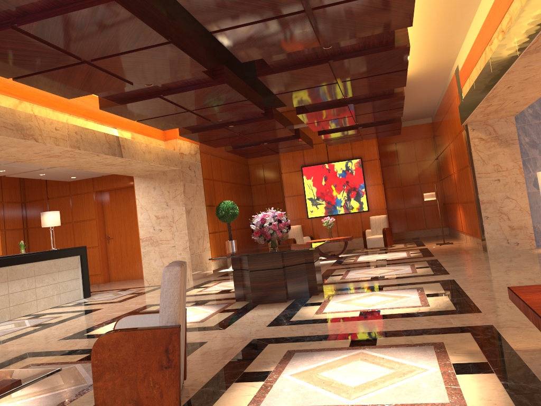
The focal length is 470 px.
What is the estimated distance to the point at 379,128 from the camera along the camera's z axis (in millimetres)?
12379

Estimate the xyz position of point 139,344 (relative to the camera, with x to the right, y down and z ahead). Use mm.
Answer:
(-839, 1022, 2991)

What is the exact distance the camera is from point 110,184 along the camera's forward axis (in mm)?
13478

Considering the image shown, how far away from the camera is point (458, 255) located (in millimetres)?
9912

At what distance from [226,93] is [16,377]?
5510 mm

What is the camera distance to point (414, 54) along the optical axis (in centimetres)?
950

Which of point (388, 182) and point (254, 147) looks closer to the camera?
point (254, 147)

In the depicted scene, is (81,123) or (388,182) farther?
(388,182)

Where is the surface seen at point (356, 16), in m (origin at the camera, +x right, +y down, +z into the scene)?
(0.94, -1.84, 5.11)

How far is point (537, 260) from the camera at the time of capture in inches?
307

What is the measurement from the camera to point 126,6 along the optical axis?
4.35 meters

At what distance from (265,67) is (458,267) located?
4.74 meters

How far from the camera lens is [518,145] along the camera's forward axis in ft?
31.6

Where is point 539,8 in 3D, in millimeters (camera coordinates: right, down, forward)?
(2662, -1743, 4638)

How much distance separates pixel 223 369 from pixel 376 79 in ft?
17.9

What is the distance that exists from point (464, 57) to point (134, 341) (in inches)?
337

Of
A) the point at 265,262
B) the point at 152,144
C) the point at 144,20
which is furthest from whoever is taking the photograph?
the point at 152,144

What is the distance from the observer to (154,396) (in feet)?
9.75

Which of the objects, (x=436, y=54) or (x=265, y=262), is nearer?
(x=265, y=262)

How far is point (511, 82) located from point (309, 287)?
4.19 meters

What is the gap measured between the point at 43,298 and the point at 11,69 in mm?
5393

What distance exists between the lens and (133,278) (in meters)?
13.5

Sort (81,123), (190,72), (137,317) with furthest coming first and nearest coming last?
(81,123)
(190,72)
(137,317)
